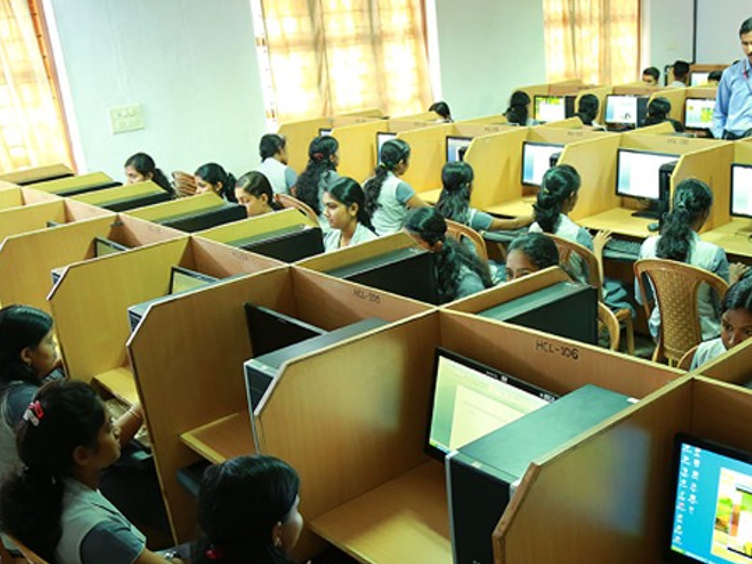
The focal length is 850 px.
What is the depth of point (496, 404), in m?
2.020
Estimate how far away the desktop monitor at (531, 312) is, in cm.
227.7
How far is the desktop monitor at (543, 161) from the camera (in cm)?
543.6
